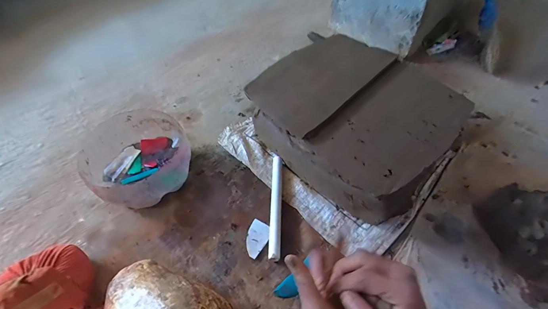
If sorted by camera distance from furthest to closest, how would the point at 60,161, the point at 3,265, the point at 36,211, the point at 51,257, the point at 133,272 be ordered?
the point at 60,161 → the point at 36,211 → the point at 3,265 → the point at 51,257 → the point at 133,272

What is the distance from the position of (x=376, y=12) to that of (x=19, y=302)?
1.22 meters

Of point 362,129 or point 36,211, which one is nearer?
point 362,129

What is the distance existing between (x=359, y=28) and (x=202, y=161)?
0.82 m

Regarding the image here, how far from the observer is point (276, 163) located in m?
0.73

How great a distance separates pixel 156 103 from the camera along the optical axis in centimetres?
90.7

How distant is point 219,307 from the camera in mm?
439

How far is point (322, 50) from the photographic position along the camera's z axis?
75.2 cm

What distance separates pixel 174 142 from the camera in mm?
772

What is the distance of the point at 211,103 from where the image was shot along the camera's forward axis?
35.41 inches

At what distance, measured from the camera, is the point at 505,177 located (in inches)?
32.57

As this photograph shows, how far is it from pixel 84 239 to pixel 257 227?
1.295 ft

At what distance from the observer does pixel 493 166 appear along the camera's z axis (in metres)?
0.80

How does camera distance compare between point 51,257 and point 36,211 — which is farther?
point 36,211

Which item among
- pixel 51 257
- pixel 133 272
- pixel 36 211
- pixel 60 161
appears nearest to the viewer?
pixel 133 272

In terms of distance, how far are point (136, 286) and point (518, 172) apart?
3.283ft

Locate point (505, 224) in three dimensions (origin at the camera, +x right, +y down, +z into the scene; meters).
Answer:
(0.499, 0.150, 0.600)

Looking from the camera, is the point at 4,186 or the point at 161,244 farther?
the point at 4,186

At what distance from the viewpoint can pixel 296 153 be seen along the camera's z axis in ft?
2.09

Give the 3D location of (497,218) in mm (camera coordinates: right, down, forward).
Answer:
(489, 140, 609)

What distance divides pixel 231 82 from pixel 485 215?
816 millimetres

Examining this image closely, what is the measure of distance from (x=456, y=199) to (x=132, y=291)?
0.71 m

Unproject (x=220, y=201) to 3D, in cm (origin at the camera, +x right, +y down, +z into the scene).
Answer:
(-13.3, 11.7, 69.6)
